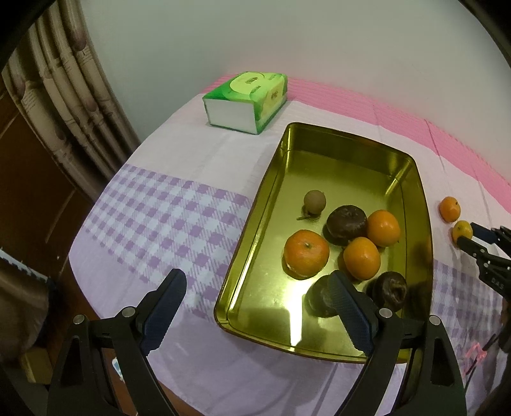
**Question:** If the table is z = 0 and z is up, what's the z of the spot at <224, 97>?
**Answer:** around 6 cm

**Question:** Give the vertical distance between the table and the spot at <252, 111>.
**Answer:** around 4 cm

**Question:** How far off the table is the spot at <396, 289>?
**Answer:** around 3 cm

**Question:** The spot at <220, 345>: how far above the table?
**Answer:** around 0 cm

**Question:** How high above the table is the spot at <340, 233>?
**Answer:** around 2 cm

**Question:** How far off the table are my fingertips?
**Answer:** around 5 cm

